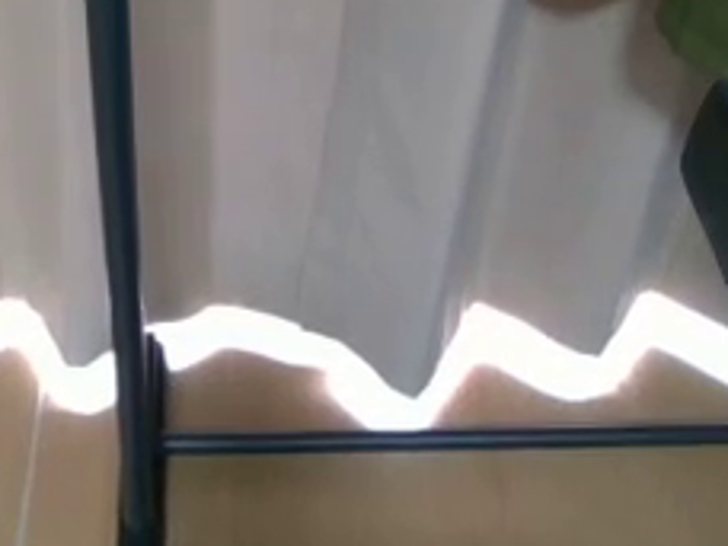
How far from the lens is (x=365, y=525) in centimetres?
90.5

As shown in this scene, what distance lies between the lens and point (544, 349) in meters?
1.01

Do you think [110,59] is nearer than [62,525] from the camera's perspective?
Yes

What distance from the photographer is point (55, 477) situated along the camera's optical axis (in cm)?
91.1

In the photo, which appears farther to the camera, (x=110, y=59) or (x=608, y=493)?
(x=608, y=493)

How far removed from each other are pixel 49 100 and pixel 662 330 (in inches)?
23.43

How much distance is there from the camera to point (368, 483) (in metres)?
0.93

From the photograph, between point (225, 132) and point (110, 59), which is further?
point (225, 132)

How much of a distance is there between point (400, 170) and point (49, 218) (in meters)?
0.30

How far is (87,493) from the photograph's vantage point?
90.4cm

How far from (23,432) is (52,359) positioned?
0.07 meters

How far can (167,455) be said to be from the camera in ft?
3.05

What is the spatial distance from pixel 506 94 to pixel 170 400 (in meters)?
0.43

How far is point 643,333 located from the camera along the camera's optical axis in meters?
1.01

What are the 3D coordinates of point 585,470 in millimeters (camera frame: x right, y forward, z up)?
(187, 957, -168)

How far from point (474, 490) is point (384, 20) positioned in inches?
16.88

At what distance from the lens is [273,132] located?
0.85 meters

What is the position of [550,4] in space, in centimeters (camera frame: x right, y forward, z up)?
(12.9, 74.2, 19.0)

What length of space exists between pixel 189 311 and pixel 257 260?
0.302ft

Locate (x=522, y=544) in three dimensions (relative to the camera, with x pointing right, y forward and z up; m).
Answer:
(0.125, 0.904, -0.219)

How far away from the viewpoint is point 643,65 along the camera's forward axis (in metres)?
0.77
